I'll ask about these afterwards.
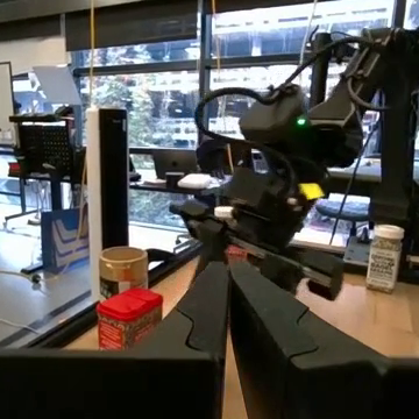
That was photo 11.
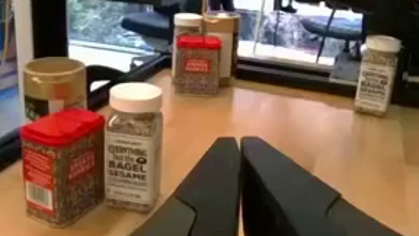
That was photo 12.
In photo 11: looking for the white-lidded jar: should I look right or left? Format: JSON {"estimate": "right"}
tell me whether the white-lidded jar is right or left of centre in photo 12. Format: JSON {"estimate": "left"}
